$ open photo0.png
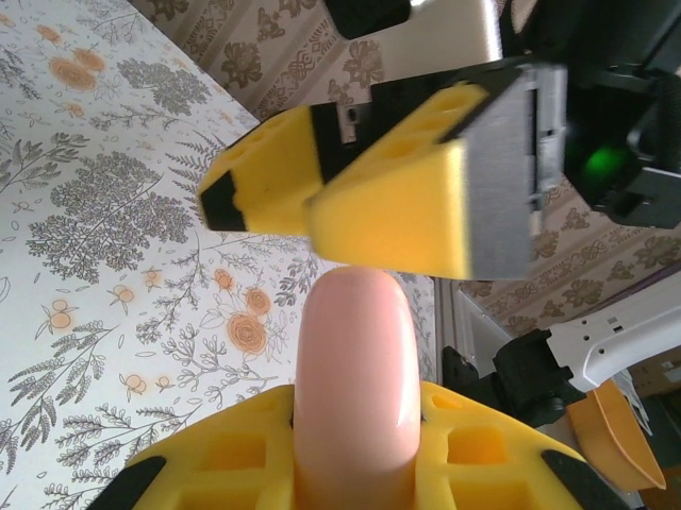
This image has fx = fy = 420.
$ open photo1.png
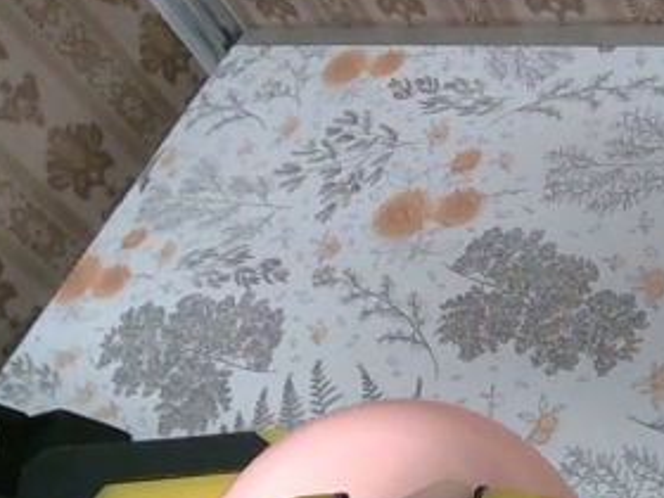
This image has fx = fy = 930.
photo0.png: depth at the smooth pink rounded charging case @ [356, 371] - 6 cm
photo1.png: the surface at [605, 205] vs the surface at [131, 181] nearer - the surface at [605, 205]
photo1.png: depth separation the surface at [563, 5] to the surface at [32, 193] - 14 cm
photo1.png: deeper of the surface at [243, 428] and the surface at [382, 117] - the surface at [382, 117]
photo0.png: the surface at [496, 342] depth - 76 cm
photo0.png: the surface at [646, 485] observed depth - 69 cm
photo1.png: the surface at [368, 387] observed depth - 53 cm
